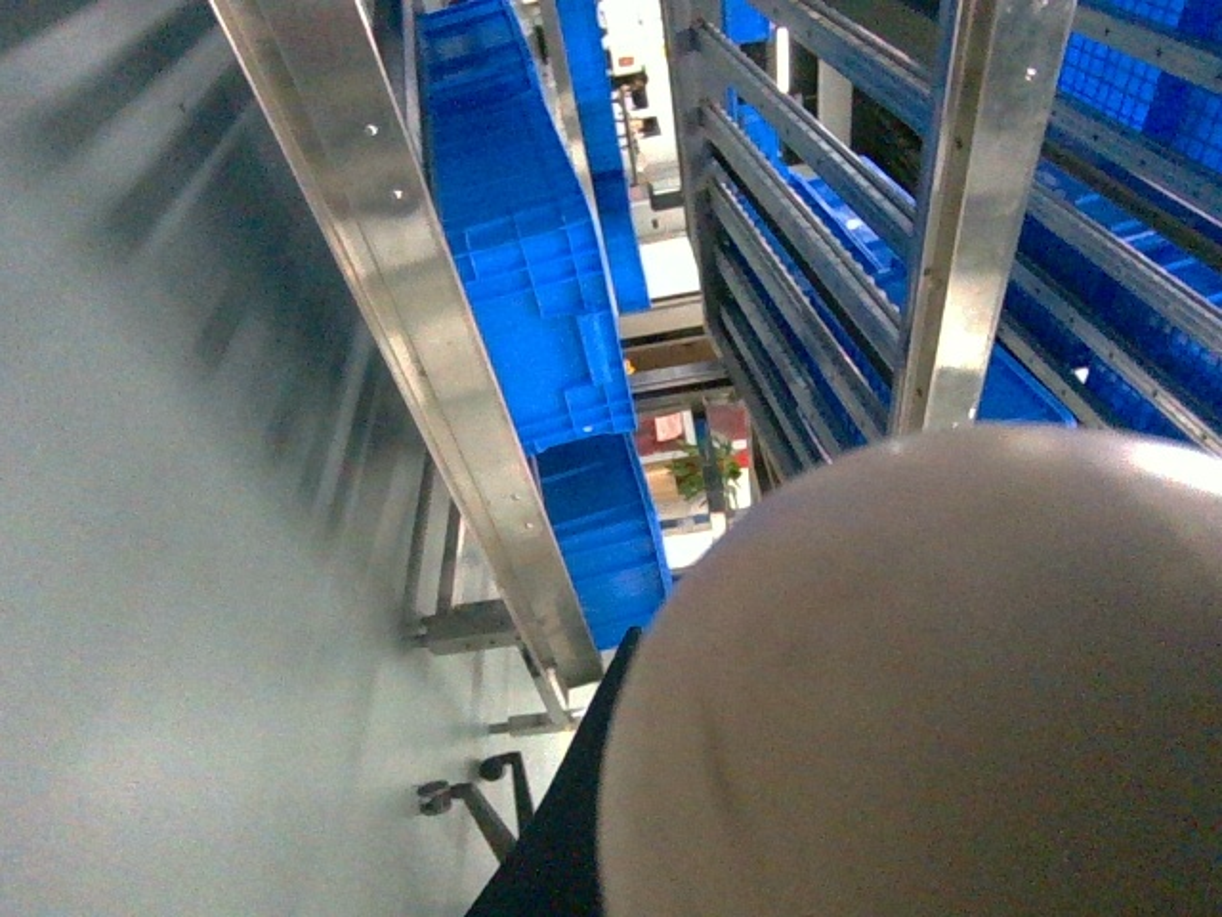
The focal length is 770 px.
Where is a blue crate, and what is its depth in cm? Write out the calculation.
Pixel: (608, 564)
Edges: (564, 553), (657, 524)
Apparent span = sqrt((657 - 564)^2 + (553 - 524)^2) = 97 px
Real span: about 14.6 cm
Depth = focal length * real span / apparent span = 770 * 14.6 / 97 = 115.9 cm
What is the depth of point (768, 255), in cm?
146.0
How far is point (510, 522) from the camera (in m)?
1.050
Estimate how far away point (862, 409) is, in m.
1.163
